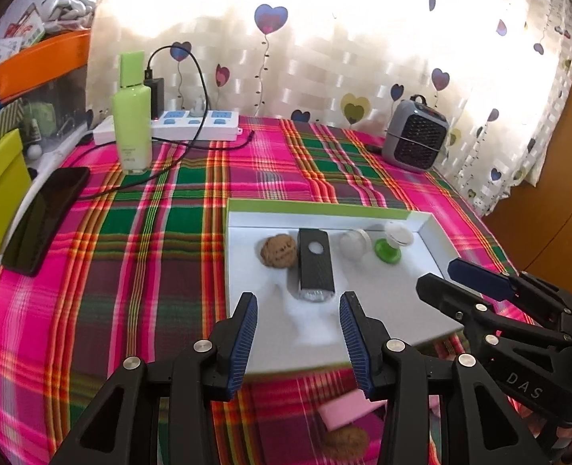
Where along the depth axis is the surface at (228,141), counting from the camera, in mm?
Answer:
361
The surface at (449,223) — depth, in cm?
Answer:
32.9
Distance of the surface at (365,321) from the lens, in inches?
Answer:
3.4
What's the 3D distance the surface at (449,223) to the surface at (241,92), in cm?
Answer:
45.5
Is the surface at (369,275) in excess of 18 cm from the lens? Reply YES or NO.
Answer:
YES.
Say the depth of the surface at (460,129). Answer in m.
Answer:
0.545
